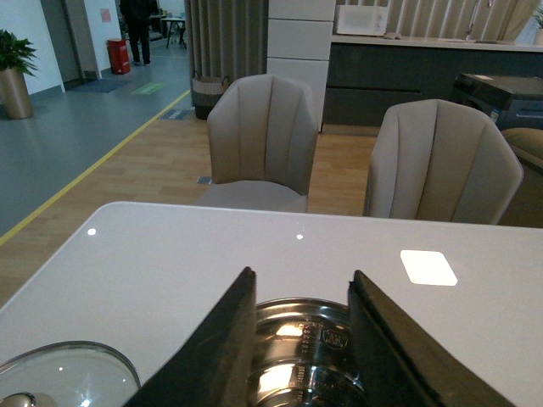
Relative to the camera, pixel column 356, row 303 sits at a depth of 9.1cm.
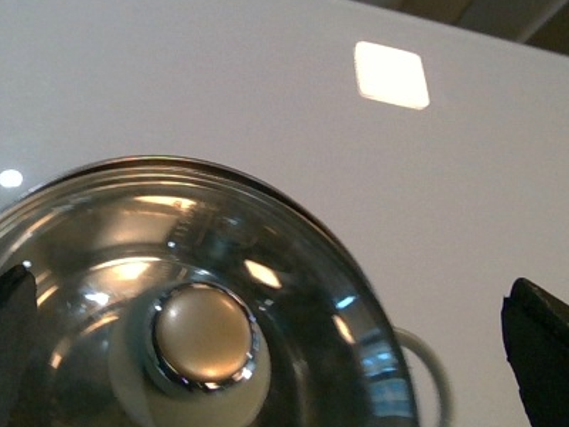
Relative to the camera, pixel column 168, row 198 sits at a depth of 32.7cm.
